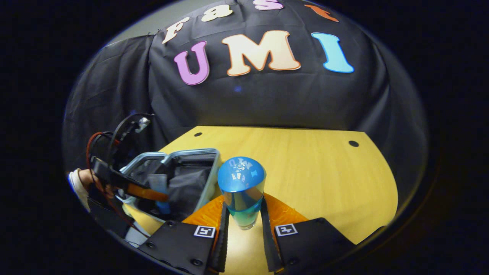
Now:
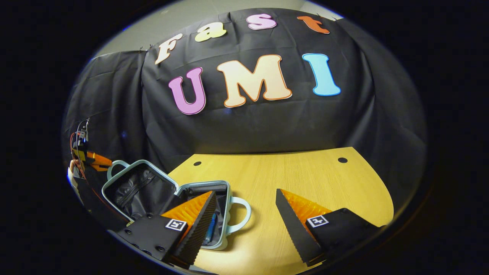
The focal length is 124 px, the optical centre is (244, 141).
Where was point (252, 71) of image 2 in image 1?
[258, 43]
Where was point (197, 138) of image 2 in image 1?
[200, 109]
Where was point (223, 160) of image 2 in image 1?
[224, 132]
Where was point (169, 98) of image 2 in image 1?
[174, 71]
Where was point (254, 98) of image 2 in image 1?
[259, 68]
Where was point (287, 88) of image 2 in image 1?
[295, 60]
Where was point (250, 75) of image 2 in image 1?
[256, 47]
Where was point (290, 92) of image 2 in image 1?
[298, 64]
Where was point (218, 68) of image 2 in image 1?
[223, 41]
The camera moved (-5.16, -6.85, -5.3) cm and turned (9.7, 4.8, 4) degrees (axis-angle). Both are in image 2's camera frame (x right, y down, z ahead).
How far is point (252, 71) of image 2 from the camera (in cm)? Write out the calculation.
In image 1: (258, 43)
Lens distortion: too large to triangulate
Depth by eye ≈ 64.0 cm
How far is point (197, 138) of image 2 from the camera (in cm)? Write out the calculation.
In image 1: (200, 109)
Lens distortion: too large to triangulate
Depth by eye ≈ 89.7 cm
